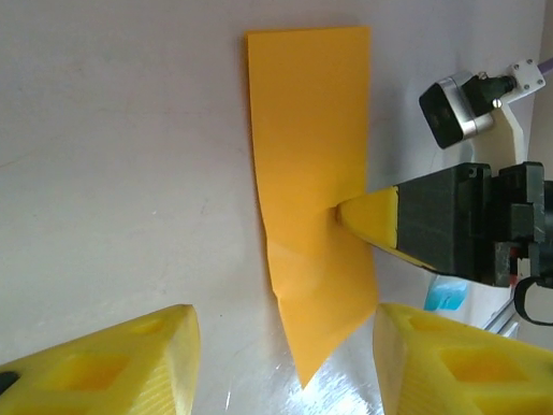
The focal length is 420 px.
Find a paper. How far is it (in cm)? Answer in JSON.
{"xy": [307, 74], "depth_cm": 23.5}
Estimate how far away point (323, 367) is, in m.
0.286
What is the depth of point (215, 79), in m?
0.191
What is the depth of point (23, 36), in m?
0.135
